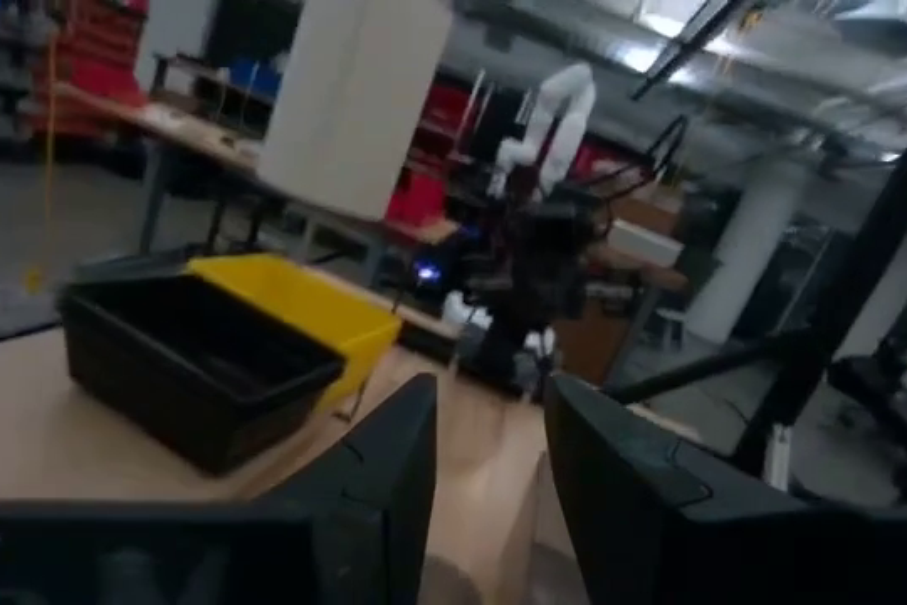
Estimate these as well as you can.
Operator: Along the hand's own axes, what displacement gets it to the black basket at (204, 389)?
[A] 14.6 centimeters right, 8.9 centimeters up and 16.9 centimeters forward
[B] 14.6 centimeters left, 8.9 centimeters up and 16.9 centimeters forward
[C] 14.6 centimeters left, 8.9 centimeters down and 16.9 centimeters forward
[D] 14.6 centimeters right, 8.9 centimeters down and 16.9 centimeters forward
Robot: C
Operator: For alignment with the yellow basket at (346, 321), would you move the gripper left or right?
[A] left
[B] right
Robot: A
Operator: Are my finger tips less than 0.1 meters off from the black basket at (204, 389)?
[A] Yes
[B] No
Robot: B
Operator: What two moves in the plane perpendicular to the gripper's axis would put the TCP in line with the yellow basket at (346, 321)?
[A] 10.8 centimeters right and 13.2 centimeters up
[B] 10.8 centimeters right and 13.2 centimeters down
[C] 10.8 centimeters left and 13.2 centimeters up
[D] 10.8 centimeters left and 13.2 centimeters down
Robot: D
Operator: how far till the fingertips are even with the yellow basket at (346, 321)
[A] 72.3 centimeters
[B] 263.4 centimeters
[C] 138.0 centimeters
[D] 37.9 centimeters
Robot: D
